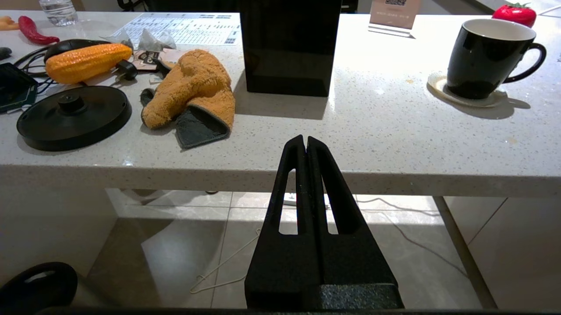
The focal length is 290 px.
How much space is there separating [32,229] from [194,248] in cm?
56.3

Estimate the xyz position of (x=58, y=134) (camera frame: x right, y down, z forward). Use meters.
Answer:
(-0.279, -0.029, 0.355)

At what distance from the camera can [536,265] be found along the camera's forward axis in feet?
2.724

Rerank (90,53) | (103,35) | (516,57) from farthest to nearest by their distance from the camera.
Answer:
(103,35) → (90,53) → (516,57)

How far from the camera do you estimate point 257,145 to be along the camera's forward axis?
365 millimetres

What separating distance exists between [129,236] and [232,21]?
106.1 cm

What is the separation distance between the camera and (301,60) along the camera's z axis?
420mm

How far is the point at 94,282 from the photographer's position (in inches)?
44.56

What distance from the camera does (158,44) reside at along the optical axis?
1.876ft

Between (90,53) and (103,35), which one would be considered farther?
(103,35)

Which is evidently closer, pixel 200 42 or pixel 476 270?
pixel 200 42

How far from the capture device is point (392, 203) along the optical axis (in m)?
1.385

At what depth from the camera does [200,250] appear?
4.053 ft

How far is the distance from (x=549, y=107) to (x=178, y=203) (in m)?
1.375

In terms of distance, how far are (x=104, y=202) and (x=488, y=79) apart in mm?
1416

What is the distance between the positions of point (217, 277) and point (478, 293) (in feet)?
3.386

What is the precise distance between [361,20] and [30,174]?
753mm

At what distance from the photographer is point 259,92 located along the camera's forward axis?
0.463m

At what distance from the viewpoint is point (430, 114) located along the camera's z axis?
0.420 m

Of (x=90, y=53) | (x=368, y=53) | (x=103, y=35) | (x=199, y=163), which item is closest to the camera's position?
(x=199, y=163)

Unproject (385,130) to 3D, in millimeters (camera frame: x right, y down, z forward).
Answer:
(146, -37, 391)

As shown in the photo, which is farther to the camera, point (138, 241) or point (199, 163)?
point (138, 241)

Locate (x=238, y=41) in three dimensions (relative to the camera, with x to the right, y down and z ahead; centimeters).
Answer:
(-9.0, -25.5, 62.3)
